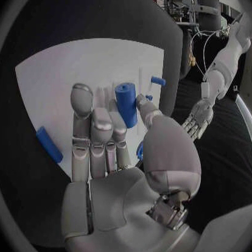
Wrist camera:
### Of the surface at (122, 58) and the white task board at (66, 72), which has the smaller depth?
the white task board at (66, 72)

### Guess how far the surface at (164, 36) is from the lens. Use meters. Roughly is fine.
0.22 meters from the camera.

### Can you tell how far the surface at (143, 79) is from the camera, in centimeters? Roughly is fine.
Close to 22 centimeters.

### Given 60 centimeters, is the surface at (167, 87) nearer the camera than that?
Yes.

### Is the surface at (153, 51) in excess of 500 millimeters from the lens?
No.

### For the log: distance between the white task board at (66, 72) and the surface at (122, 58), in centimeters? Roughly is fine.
Just about 11 centimeters.

